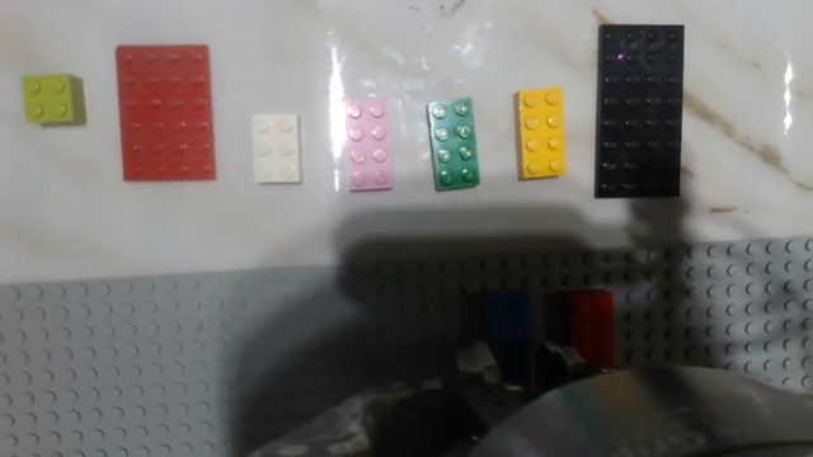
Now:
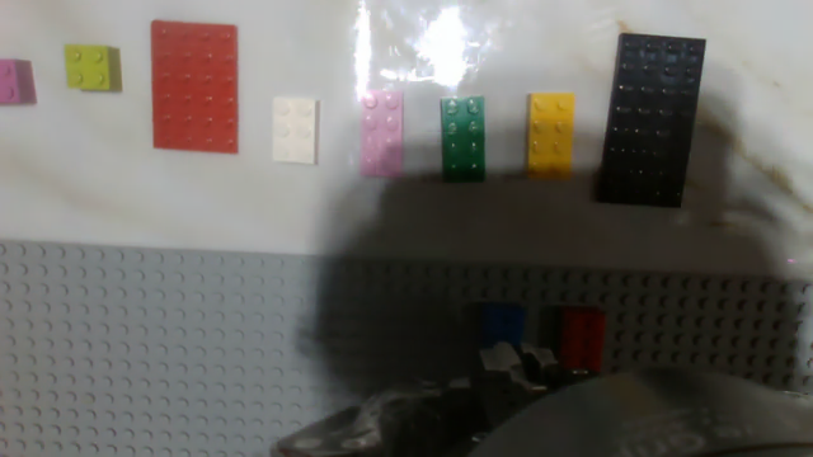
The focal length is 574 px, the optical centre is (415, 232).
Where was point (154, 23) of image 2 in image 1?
[118, 49]
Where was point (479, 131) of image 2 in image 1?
[469, 133]
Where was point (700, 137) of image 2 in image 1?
[690, 124]
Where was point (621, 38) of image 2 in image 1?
[601, 30]
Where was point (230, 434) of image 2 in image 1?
out of view
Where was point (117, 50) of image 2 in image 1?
[80, 79]
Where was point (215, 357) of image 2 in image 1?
[204, 404]
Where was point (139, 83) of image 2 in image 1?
[105, 112]
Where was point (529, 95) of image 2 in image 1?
[516, 93]
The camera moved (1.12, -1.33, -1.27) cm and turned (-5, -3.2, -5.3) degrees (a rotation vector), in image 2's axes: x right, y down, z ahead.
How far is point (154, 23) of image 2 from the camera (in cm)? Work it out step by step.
Match in image 1: (118, 49)
Lens distortion: small
With the camera's turn undone = (118, 49) rotated by (5, 3.2, 5.3) degrees = (169, -28)
Disparity in y = -28 - 23 = -51 px
Pixels from centre = -28 - 232 = -260 px
Depth = (focal length * move down - pixels from centre * move ahead) / disparity = (574 * (-1.33) - (-260) * (-1.27)) / (-51) = (-763.42 - 330.2) / (-51) = -1093.62 / (-51) = 21.4 cm
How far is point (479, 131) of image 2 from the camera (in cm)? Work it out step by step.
Match in image 1: (469, 133)
Lens distortion: small
With the camera's turn undone = (469, 133) rotated by (5, 3.2, 5.3) degrees = (514, 87)
Disparity in y = 87 - 131 = -44 px
Pixels from centre = 87 - 232 = -145 px
Depth = (focal length * move down - pixels from centre * move ahead) / disparity = (574 * (-1.33) - (-145) * (-1.27)) / (-44) = (-763.42 - 184.15) / (-44) = -947.57 / (-44) = 21.5 cm
